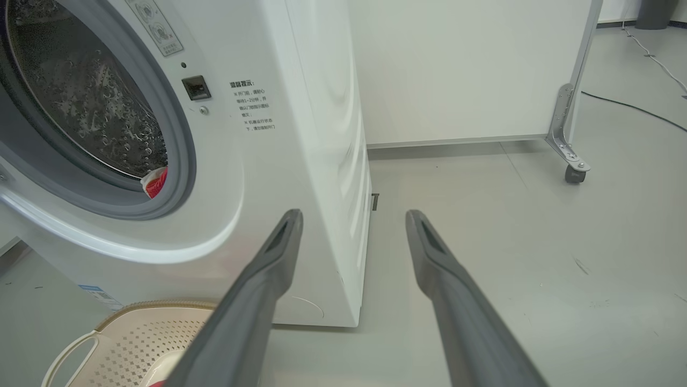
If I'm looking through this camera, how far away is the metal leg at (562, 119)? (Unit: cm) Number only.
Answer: 81.3
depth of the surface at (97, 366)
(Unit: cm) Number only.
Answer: 44.9
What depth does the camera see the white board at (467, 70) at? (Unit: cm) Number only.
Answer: 77.2
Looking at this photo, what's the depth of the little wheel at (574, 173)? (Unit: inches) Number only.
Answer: 28.8
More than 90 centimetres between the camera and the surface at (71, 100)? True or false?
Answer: False.
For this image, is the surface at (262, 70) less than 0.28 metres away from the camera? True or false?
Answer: True.
